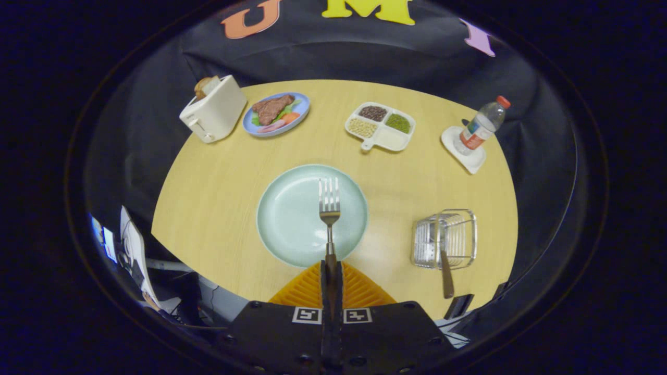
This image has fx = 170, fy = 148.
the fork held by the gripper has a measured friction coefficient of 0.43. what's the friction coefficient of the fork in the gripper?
the fork's friction coefficient is 0.43.
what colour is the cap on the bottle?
the bottle's cap is red.
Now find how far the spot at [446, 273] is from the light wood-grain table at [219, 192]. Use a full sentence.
The vector from the light wood-grain table at [219, 192] to the spot at [446, 273] has a length of 46.6 centimeters.
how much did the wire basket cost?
can't tell from the photo
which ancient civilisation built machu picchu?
the inca
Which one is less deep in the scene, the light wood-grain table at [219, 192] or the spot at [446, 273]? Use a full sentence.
The light wood-grain table at [219, 192] and the spot at [446, 273] differ in depth, and the closer of them is the spot at [446, 273].
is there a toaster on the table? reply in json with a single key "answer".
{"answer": "yes"}
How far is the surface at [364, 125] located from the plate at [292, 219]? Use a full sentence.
The estimated distance from the plate at [292, 219] to the surface at [364, 125] is 29.5 centimeters.
